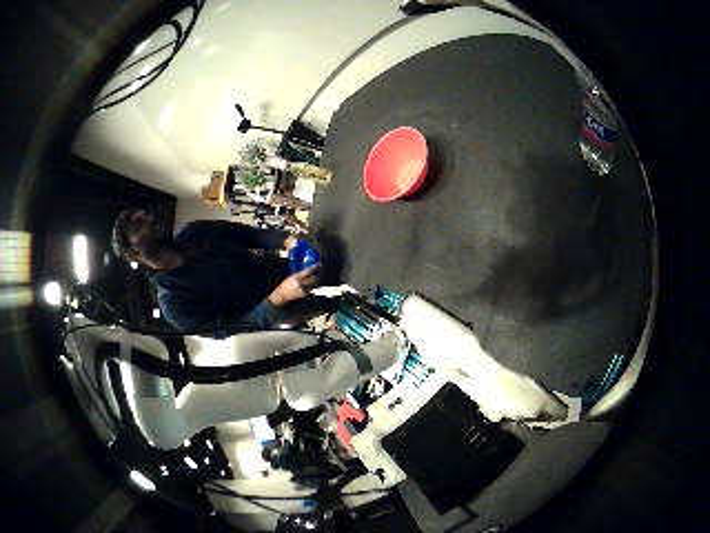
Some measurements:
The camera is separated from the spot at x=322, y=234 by 27 inches.
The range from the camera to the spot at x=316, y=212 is 30 inches.
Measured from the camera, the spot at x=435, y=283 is 12 inches away.
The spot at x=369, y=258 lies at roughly 18 inches from the camera.
